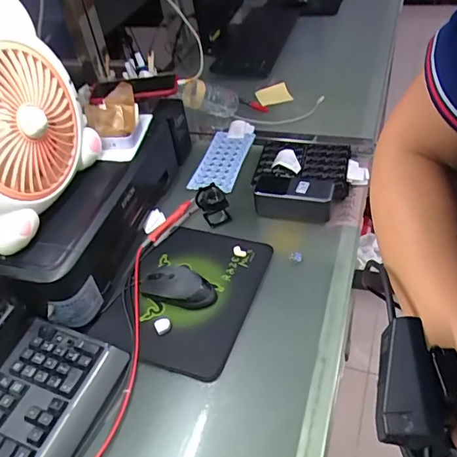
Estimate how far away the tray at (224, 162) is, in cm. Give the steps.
Edge pixels: (186, 188), (254, 134)
Real size: about 17.6 cm
Size in the image = sqrt((254 - 186)^2 + (188 - 134)^2) = 87 px
Focal length: about 450 px
Distance = focal length * real size / size in the image = 450 * 17.6 / 87 = 91.0 cm
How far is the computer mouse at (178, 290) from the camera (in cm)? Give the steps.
Edge pixels: (141, 279), (217, 299)
Real size: about 11.5 cm
Size in the image = sqrt((217 - 141)^2 + (299 - 279)^2) = 79 px
Distance = focal length * real size / size in the image = 450 * 11.5 / 79 = 65.5 cm
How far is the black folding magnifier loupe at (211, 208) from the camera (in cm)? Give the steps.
Edge pixels: (204, 186), (221, 224)
Real size: about 7.2 cm
Size in the image = sqrt((221 - 204)^2 + (224 - 186)^2) = 42 px
Distance = focal length * real size / size in the image = 450 * 7.2 / 42 = 77.1 cm
